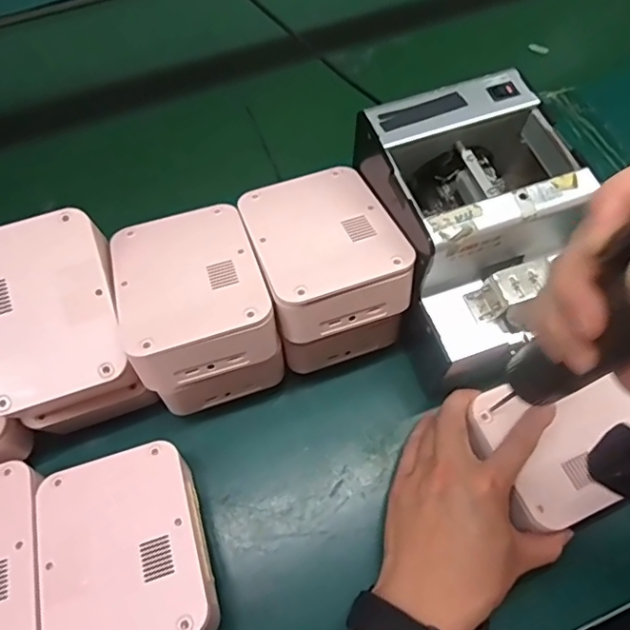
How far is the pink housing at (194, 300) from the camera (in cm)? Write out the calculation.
Edge pixels: (165, 217), (217, 375)
Actual span ≈ 11.7 cm
Apparent span = √((217 - 165)² + (375 - 217)²) = 166 px
Focal length ≈ 550 px
Distance from the camera = focal length × actual span / apparent span = 550 × 11.7 / 166 = 38.8 cm
